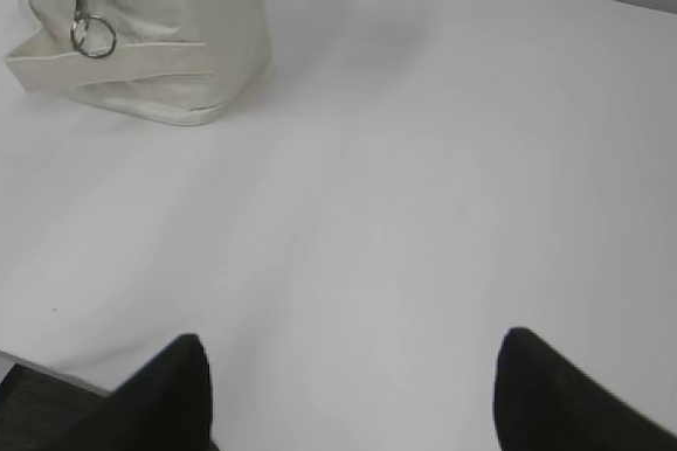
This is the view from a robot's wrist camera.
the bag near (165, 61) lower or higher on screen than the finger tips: higher
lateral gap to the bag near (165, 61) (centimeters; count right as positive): -13
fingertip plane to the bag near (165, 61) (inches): 14
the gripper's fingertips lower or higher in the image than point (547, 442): higher
